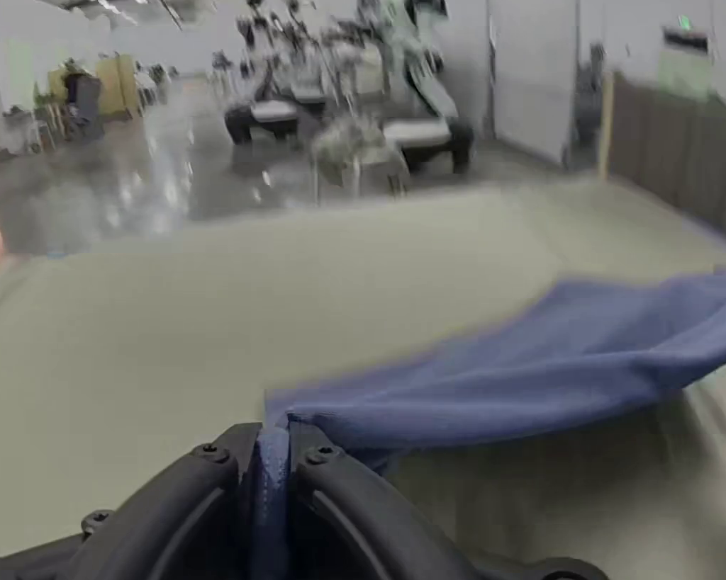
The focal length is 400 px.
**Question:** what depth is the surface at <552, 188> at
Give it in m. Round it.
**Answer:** It's 1.20 meters away.

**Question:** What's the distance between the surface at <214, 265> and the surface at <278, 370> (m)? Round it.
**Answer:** approx 0.34 meters

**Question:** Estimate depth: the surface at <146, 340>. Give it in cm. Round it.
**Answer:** Looks like 57 centimeters.

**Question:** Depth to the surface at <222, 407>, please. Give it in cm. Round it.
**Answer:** Looks like 47 centimeters.

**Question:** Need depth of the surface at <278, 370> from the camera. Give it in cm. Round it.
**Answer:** Estimated at 53 centimeters.

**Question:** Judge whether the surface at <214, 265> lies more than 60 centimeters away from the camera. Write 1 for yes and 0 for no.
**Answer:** 1

